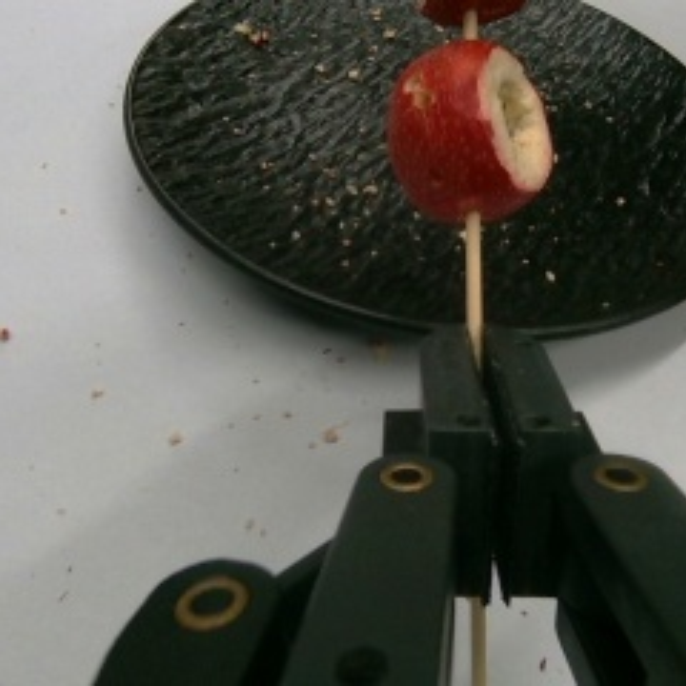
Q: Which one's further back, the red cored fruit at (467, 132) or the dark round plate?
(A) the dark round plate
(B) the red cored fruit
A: A
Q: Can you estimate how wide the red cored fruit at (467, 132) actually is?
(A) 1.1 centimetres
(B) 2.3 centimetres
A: B
